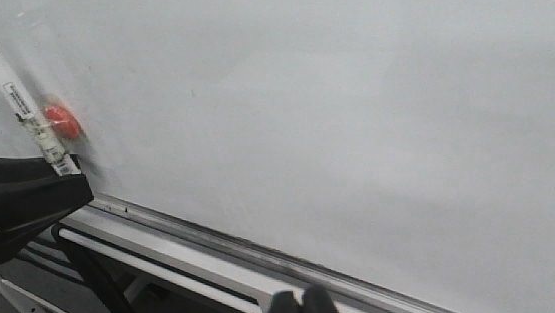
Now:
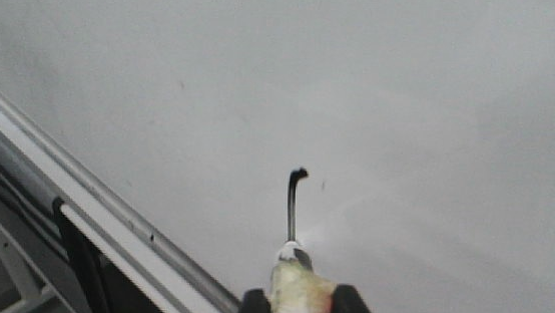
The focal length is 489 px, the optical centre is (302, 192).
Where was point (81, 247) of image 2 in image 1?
[90, 265]
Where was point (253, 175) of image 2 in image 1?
[159, 114]
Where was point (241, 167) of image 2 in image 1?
[150, 112]
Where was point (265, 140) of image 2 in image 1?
[153, 85]
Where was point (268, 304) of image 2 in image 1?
on the gripper
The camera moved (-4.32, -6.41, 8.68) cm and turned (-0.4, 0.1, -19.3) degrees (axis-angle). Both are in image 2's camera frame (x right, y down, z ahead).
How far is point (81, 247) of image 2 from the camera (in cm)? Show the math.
Match in image 1: (90, 265)
Lens distortion: small
Corrected for the turn = (90, 265) rotated by (0.4, -0.1, 19.3) degrees = (77, 187)
Disparity in y = 187 - 247 = -60 px
Pixels from centre = 187 - 192 = -5 px
Depth = (focal length * move down - pixels from centre * move ahead) / disparity = (489 * (-6.41) - (-5) * 8.68) / (-60) = (-3134.49 - (-43.4)) / (-60) = -3091.09 / (-60) = 51.5 cm
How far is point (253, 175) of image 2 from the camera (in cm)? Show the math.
Match in image 1: (159, 114)
Lens distortion: small
Corrected for the turn = (159, 114) rotated by (0.4, -0.1, 19.3) degrees = (192, 67)
Disparity in y = 67 - 175 = -108 px
Pixels from centre = 67 - 192 = -125 px
Depth = (focal length * move down - pixels from centre * move ahead) / disparity = (489 * (-6.41) - (-125) * 8.68) / (-108) = (-3134.49 - (-1085)) / (-108) = -2049.49 / (-108) = 19.0 cm
